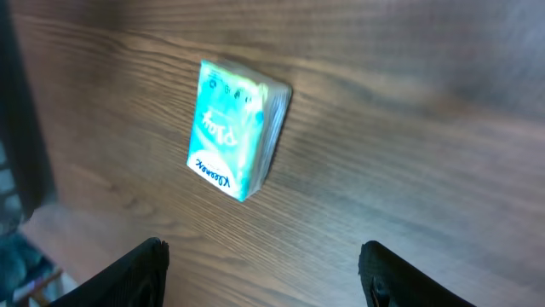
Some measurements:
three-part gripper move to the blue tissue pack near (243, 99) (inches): left 1, then up 1, then forward 3
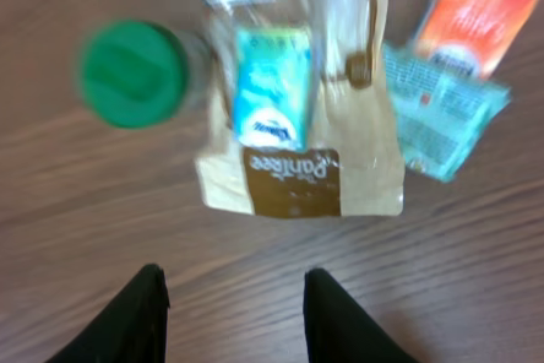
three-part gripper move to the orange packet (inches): right 6, then up 2, then forward 7
